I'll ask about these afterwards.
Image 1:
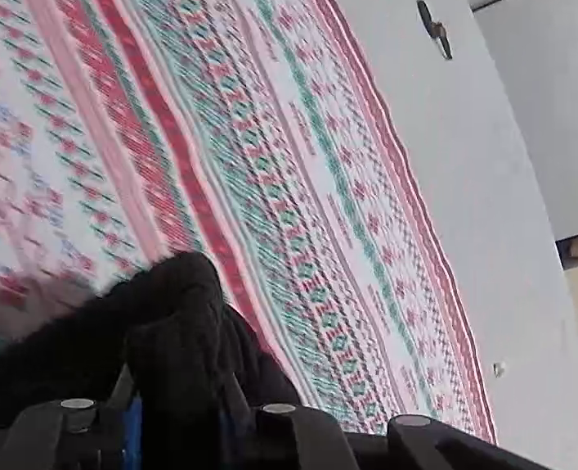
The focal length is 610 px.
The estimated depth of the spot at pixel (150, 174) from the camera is 27.6 cm.
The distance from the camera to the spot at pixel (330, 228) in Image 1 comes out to 41.1 cm.
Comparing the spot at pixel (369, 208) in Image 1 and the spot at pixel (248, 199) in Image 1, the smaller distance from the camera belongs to the spot at pixel (248, 199) in Image 1.
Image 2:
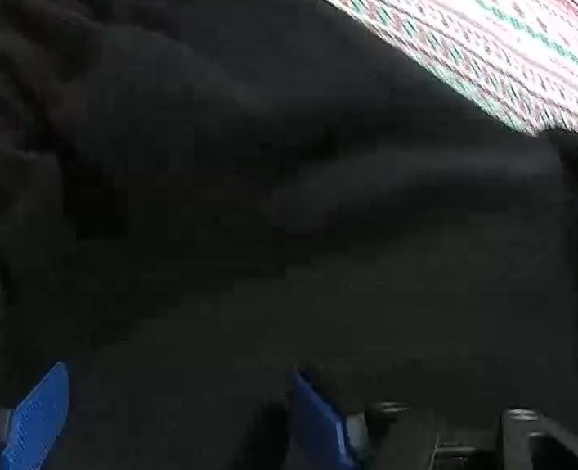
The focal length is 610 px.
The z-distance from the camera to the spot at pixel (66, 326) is 14.6 cm.
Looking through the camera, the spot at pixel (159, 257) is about 16.1 cm away.
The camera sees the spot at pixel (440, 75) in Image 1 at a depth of 80.7 cm.
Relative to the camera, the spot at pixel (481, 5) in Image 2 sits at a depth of 46.2 cm.
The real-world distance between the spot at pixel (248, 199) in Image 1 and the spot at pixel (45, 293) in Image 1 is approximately 14.8 cm.
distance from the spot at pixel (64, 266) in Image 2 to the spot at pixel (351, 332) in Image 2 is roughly 8.4 cm
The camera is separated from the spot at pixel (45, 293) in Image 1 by 21.1 cm.
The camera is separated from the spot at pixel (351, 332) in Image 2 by 17.6 cm.
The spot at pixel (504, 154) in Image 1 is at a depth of 106.3 cm.
